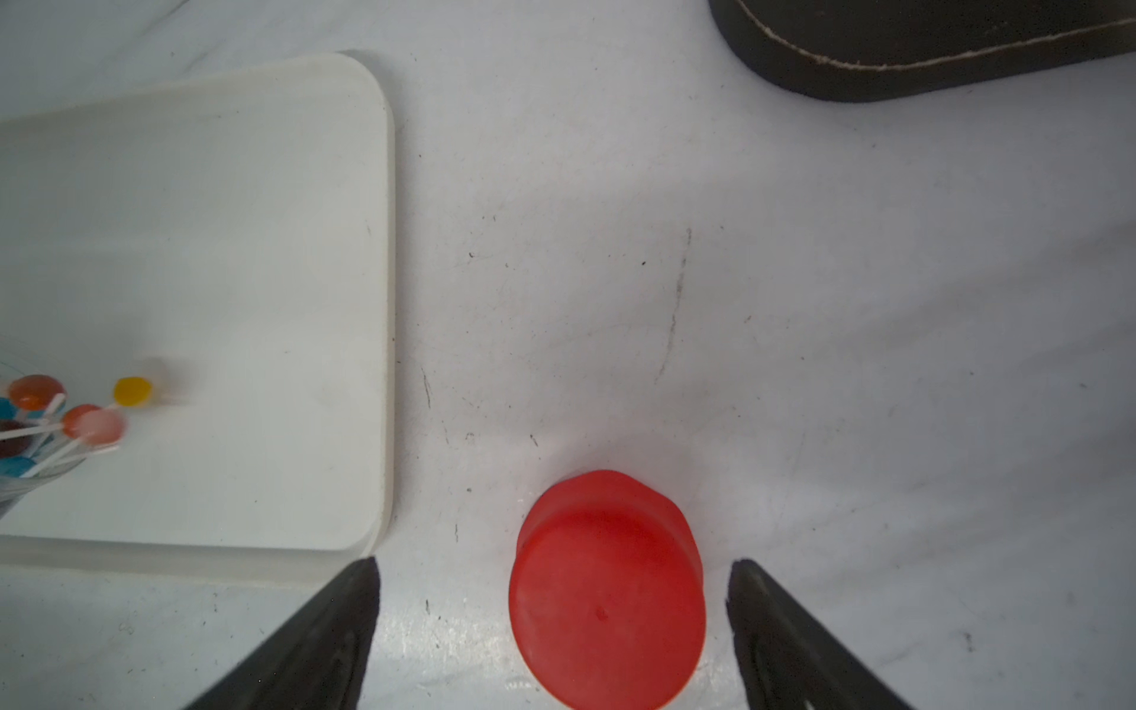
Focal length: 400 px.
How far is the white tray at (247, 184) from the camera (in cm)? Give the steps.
True span ≈ 23.2 cm
Opposite edges: (198, 80), (198, 580)
Span in pixels = 580 − 80 = 500 px
Distance = focal length × true span / span in pixels = 400 × 23.2 / 500 = 18.6 cm
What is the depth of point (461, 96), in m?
0.182
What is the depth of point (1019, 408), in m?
0.137
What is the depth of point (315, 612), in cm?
7.4
